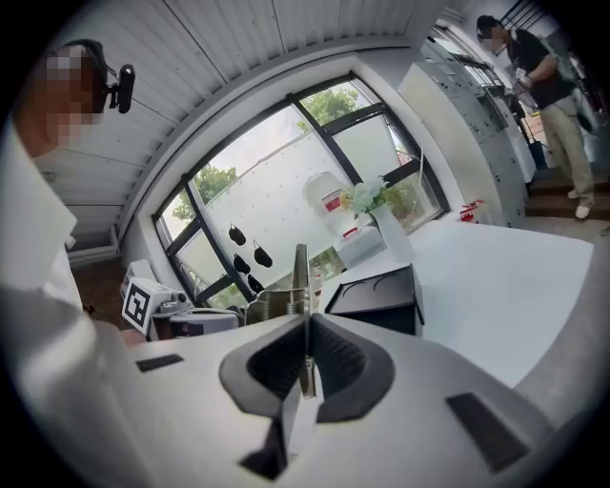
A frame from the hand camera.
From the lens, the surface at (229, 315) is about 0.184 meters away.
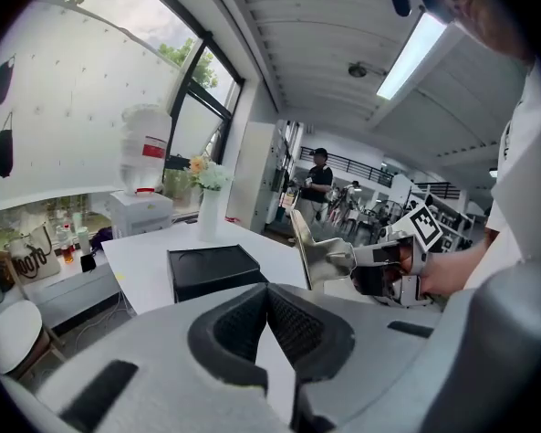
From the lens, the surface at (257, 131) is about 1.733 meters away.
